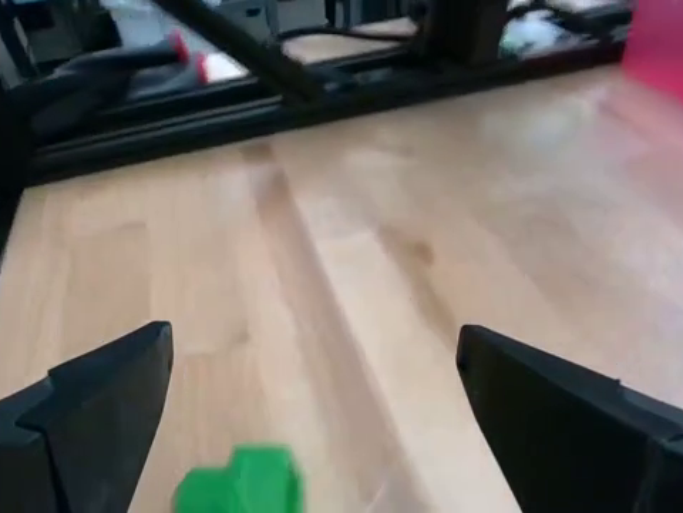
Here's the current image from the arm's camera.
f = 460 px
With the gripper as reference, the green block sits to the left.
